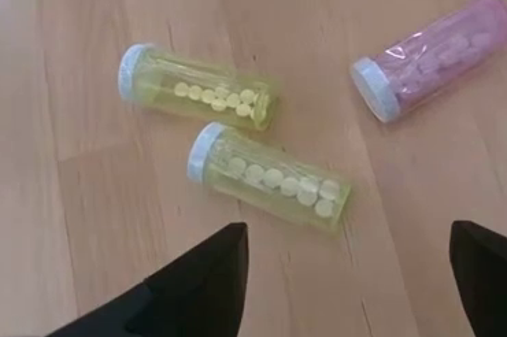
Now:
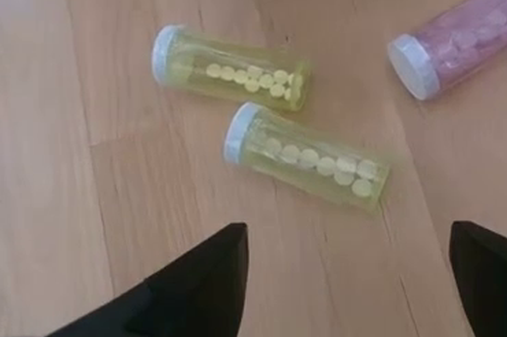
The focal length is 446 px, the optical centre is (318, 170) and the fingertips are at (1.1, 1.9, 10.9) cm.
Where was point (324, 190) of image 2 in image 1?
[286, 210]
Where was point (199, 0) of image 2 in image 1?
[169, 18]
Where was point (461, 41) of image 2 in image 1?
[422, 65]
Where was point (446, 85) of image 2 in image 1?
[406, 109]
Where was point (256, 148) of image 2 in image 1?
[220, 168]
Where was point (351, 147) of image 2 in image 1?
[314, 167]
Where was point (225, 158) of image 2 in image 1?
[189, 177]
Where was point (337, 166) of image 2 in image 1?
[301, 186]
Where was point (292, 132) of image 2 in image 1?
[256, 152]
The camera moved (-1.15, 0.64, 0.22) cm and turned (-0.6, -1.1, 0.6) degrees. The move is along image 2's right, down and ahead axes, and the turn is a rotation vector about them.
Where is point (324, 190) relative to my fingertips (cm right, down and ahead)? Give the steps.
Match in image 1: (286, 210)
Lens distortion: small
With the camera's turn undone = (286, 210) rotated by (0.6, 1.1, -0.6) degrees = (295, 206)
Disparity in x = 295 − 324 = -29 px
Pixels from centre = 295 − 318 = -23 px
Depth = (focal length × move right − pixels from centre × move ahead) / disparity = (446 × (-1.15) − (-23) × 0.22) / (-29) = (-512.9 − (-5.06)) / (-29) = -507.84 / (-29) = 17.5 cm
Right of the camera = (x − centre x) × depth / focal length = (324 − 318) × 17.5 / 446 = 0.2 cm
Down from the camera = (y − centre y) × depth / focal length = (190 − 170) × 17.5 / 446 = 0.8 cm
From the fingertips = (right, down, depth) − fingertips = (0.2, 0.8, 17.5) − (1.1, 1.9, 10.9) = (-0.9, -1.1, 6.6) cm
Would closing now pinch that exact spot? no
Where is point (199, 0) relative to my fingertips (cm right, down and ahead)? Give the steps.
Match in image 1: (169, 18)
Lens distortion: small
With the camera's turn undone = (169, 18) rotated by (0.6, 1.1, -0.6) degrees = (176, 15)
Disparity in x = 176 − 199 = -23 px
Pixels from centre = 176 − 318 = -142 px
Depth = (focal length × move right − pixels from centre × move ahead) / disparity = (446 × (-1.15) − (-142) × 0.22) / (-23) = (-512.9 − (-31.24)) / (-23) = -481.66 / (-23) = 20.9 cm
Right of the camera = (x − centre x) × depth / focal length = (199 − 318) × 20.9 / 446 = -5.6 cm
Down from the camera = (y − centre y) × depth / focal length = (0 − 170) × 20.9 / 446 = -8.0 cm
From the fingertips = (right, down, depth) − fingertips = (-5.6, -8.0, 20.9) − (1.1, 1.9, 10.9) = (-6.7, -9.9, 10.0) cm
Would closing now pinch that exact spot? no
